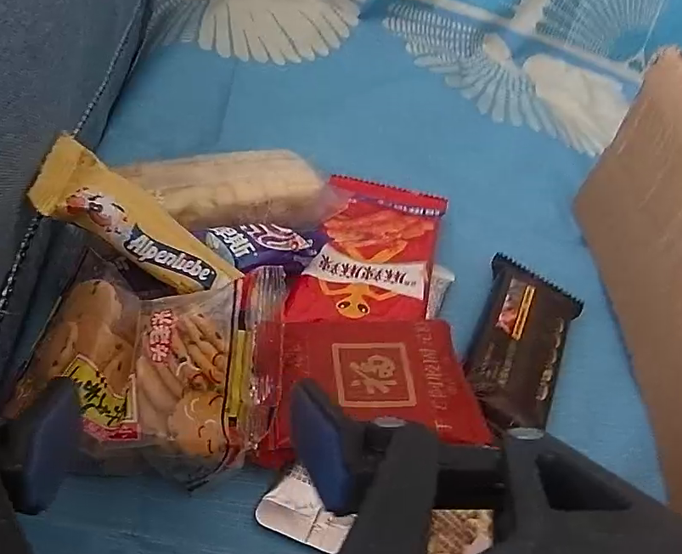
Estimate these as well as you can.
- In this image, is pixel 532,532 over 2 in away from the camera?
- Yes
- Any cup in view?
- No
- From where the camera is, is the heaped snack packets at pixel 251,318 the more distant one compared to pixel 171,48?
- No
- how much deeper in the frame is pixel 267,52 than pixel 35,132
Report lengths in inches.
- 9.9 in
